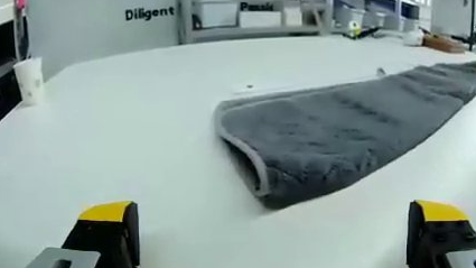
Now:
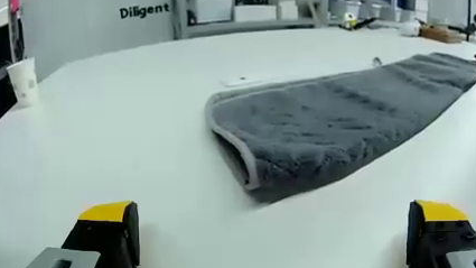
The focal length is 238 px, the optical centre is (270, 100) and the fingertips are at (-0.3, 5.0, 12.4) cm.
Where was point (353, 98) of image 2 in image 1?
[358, 108]
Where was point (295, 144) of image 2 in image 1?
[302, 153]
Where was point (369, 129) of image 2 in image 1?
[373, 140]
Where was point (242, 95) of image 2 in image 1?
[250, 103]
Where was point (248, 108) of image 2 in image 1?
[257, 117]
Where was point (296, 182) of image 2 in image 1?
[304, 189]
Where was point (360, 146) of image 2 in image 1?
[365, 156]
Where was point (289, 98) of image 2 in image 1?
[296, 107]
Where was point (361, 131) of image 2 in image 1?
[366, 142]
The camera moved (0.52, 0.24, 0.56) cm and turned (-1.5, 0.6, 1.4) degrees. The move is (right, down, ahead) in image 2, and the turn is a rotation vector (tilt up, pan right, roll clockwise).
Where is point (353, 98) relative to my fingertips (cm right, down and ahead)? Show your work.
Same point in image 1: (358, 108)
Lens distortion: small
Corrected for the turn = (358, 108) rotated by (1.5, -0.6, -1.4) degrees = (355, 100)
Parallax in x = 355 - 353 = 2 px, too small to triangulate
Depth by eye: about 26.9 cm
Right of the camera: about 9.8 cm
Down from the camera: about -0.3 cm
From the fingertips = (right, down, depth) - fingertips = (9.8, -0.3, 26.9) - (-0.3, 5.0, 12.4) = (10.1, -5.3, 14.5) cm
Is that point where the fingertips would close? no
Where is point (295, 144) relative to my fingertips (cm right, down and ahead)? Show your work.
Same point in image 1: (302, 153)
Lens distortion: small
Corrected for the turn = (302, 153) rotated by (1.5, -0.6, -1.4) degrees = (301, 146)
Parallax in x = 301 - 295 = 6 px, too small to triangulate
Depth by eye: about 16.9 cm
Right of the camera = (x - centre x) * depth / focal length = (295 - 270) * 16.9 / 238 = 1.8 cm
Down from the camera = (y - centre y) * depth / focal length = (144 - 100) * 16.9 / 238 = 3.1 cm
From the fingertips = (right, down, depth) - fingertips = (1.8, 3.1, 16.9) - (-0.3, 5.0, 12.4) = (2.1, -1.9, 4.5) cm
Is that point where the fingertips would close? no
